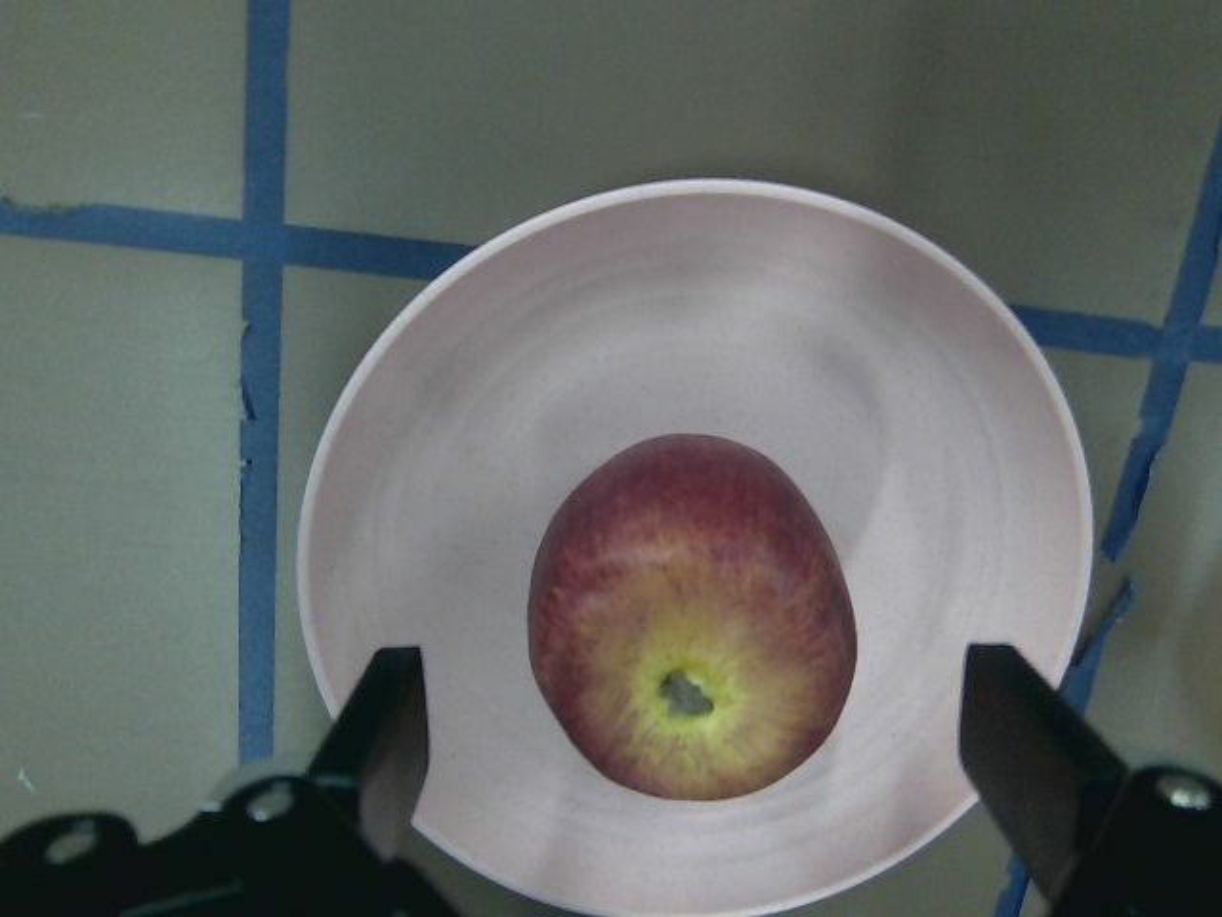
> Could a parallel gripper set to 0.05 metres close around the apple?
No
